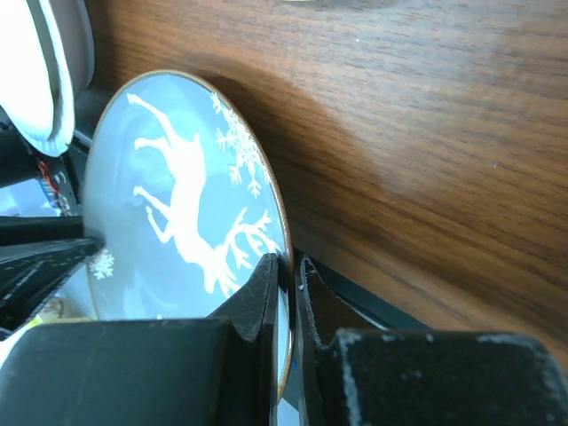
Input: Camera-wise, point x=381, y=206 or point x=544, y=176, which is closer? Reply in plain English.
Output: The nearer one is point x=544, y=176.
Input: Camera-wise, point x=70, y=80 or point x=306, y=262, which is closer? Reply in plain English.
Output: The nearer one is point x=306, y=262.
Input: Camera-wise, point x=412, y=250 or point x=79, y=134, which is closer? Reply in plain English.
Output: The nearer one is point x=412, y=250.
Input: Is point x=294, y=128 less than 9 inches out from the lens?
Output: Yes
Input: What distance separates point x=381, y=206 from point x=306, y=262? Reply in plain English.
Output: My estimate is 1.8 inches.
